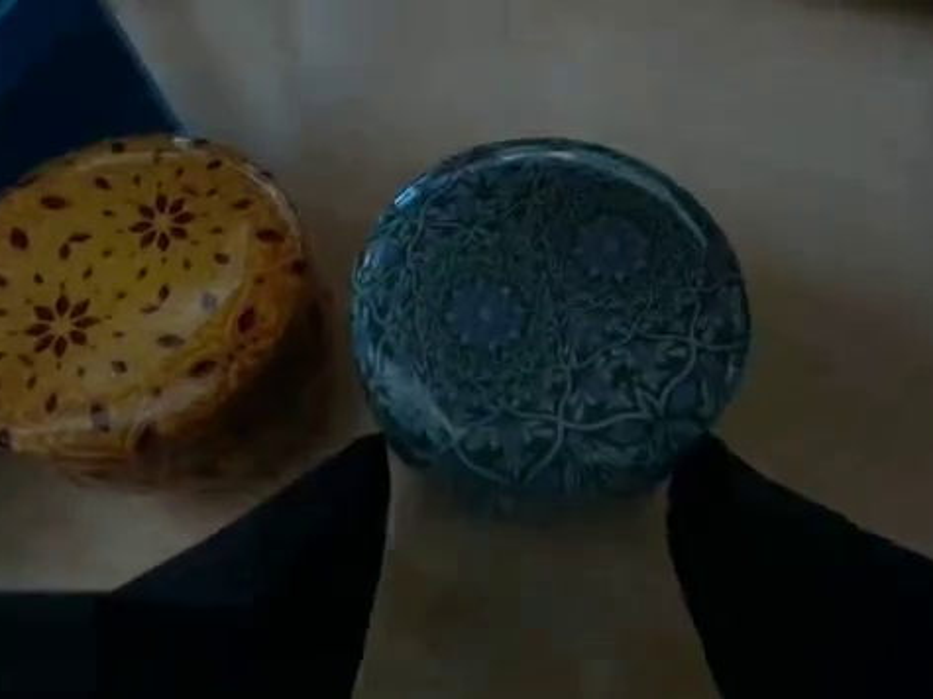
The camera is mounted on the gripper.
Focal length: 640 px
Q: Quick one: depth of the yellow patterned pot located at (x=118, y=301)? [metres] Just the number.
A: 0.101
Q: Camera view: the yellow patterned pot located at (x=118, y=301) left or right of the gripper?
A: left
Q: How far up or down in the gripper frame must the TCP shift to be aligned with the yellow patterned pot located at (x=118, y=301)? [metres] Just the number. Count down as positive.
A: -0.028
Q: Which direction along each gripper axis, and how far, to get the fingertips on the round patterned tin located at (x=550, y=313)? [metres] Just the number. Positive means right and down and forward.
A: (0.003, -0.027, 0.001)
